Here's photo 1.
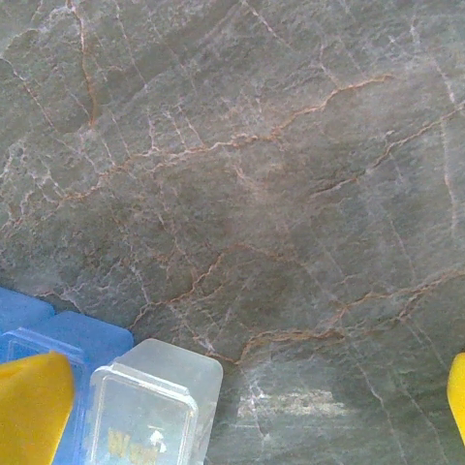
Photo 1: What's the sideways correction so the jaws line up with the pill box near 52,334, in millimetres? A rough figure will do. The side offset from the fingertips to the pill box near 52,334 works out to 55 millimetres to the left.
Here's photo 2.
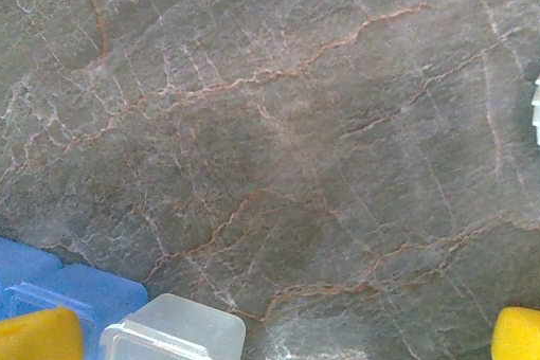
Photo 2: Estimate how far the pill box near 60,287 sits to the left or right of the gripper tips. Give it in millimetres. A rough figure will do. The lateral move that lines the hand up with the pill box near 60,287 is 56 millimetres to the left.
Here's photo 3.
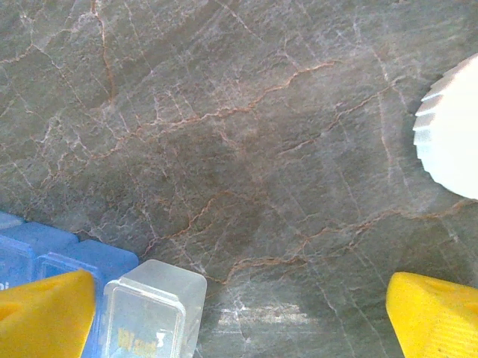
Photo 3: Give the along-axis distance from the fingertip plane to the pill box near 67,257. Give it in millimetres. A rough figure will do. The gripper's remaining advance to be level with the pill box near 67,257 is 8 millimetres.
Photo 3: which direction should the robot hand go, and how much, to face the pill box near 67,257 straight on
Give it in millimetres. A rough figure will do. Lining the jaws up with the pill box near 67,257 requires a translation of 60 millimetres to the left and 4 millimetres up.
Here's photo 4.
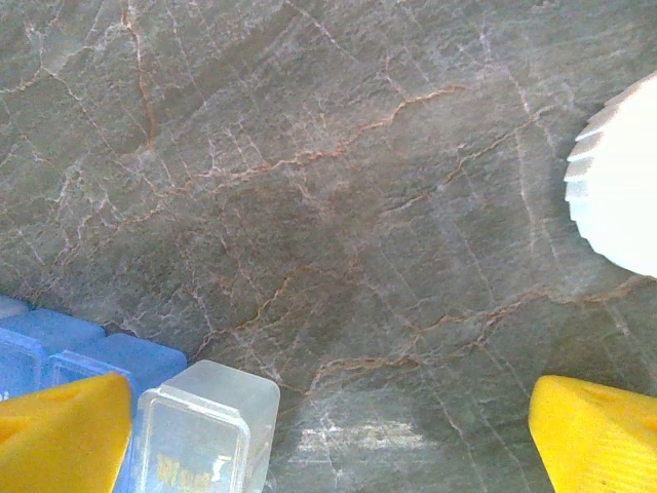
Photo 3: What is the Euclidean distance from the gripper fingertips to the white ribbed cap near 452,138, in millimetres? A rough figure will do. From the end effector fingertips to the white ribbed cap near 452,138 it is 72 millimetres.
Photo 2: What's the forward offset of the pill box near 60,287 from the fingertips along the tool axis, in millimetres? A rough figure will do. Projected onto the approach axis, the distance from the fingertips to the pill box near 60,287 comes to 10 millimetres.
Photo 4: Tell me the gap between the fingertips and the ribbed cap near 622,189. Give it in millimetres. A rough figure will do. The gap between the jaw tips and the ribbed cap near 622,189 is about 72 millimetres.
